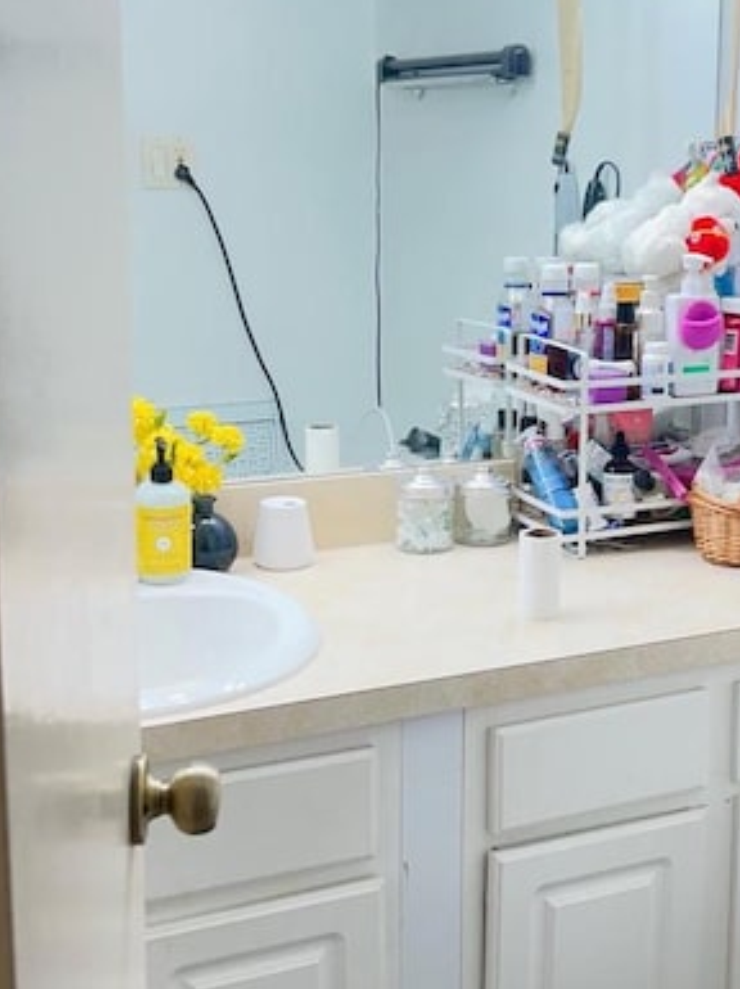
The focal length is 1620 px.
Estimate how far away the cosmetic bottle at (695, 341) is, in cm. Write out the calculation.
Edges: (695, 268), (695, 397)
Actual size ≈ 18.7 cm
Apparent size = 397 - 268 = 129 px
Depth = focal length × actual size / apparent size = 1620 × 18.7 / 129 = 234.8 cm
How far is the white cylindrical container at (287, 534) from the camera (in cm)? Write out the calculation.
Edges: (281, 495), (281, 573)
Actual size ≈ 10.7 cm
Apparent size = 573 - 495 = 78 px
Depth = focal length × actual size / apparent size = 1620 × 10.7 / 78 = 222.2 cm
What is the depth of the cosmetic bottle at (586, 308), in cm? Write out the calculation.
Edges: (589, 262), (589, 356)
Actual size ≈ 13.4 cm
Apparent size = 356 - 262 = 94 px
Depth = focal length × actual size / apparent size = 1620 × 13.4 / 94 = 230.9 cm
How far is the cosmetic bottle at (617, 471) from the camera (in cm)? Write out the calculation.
Edges: (620, 433), (620, 520)
Actual size ≈ 12.7 cm
Apparent size = 520 - 433 = 87 px
Depth = focal length × actual size / apparent size = 1620 × 12.7 / 87 = 236.5 cm
